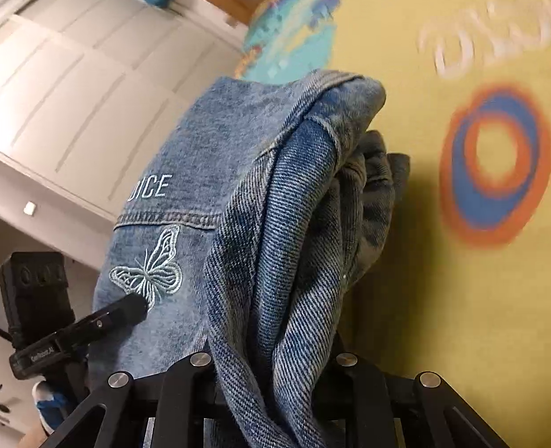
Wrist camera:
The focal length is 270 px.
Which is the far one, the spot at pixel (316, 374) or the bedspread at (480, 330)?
The bedspread at (480, 330)
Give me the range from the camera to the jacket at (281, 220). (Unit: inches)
3.3 inches
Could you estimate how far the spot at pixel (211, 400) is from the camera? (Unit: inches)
2.6 inches
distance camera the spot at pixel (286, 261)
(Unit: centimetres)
8.2 centimetres
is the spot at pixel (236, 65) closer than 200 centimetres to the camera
Yes
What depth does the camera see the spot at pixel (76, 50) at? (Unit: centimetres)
97.0 centimetres
